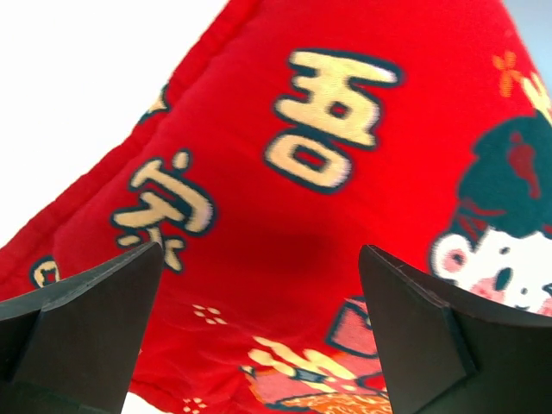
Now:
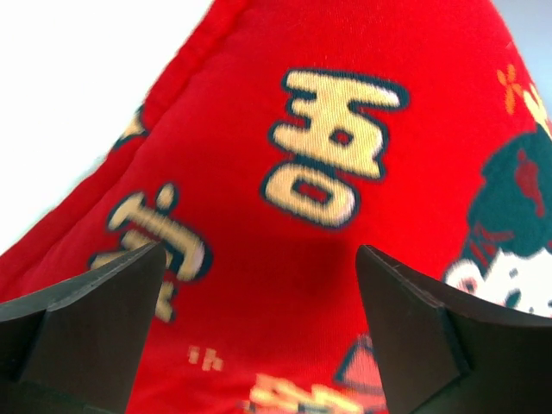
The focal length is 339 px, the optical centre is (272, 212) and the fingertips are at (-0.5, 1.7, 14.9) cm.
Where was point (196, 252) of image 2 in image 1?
[204, 209]
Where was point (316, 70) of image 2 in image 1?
[319, 50]
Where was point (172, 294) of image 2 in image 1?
[181, 247]
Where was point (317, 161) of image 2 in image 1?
[316, 131]
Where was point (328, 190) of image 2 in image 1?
[325, 157]
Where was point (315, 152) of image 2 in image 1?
[314, 122]
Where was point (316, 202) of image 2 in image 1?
[314, 166]
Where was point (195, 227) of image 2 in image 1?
[204, 187]
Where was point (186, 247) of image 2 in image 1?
[196, 204]
